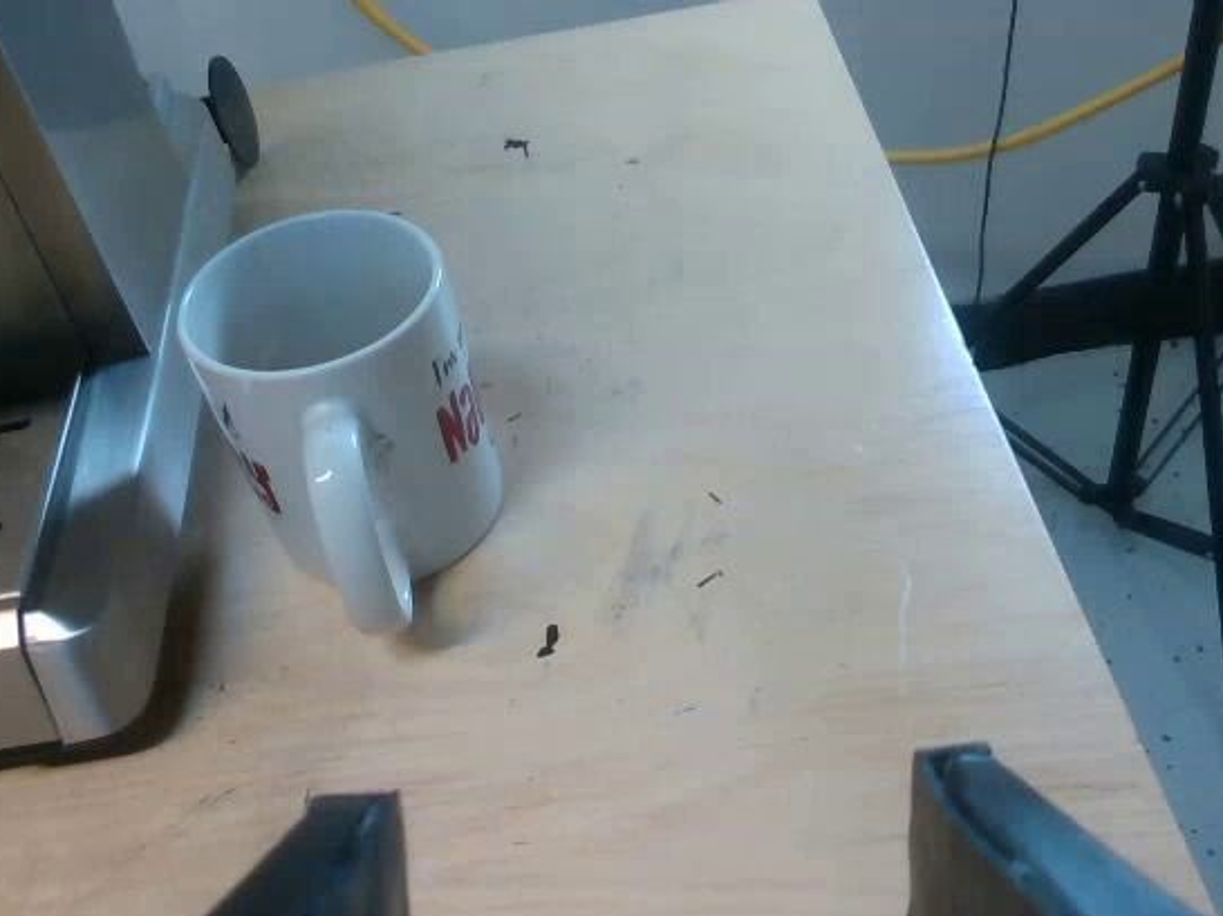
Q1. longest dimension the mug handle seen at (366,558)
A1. Approximately 7.0 cm.

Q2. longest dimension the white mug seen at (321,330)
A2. Approximately 12.3 cm.

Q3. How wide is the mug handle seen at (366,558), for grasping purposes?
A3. Approximately 1.9 cm.

